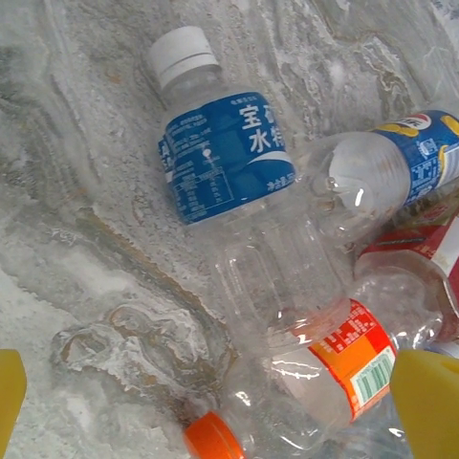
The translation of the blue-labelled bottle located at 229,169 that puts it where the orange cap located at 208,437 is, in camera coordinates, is 0.01 metres to the left, 0.12 metres down and 0.01 metres forward.
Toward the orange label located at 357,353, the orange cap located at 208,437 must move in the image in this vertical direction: up.
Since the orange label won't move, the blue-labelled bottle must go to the right in the image to meet it.
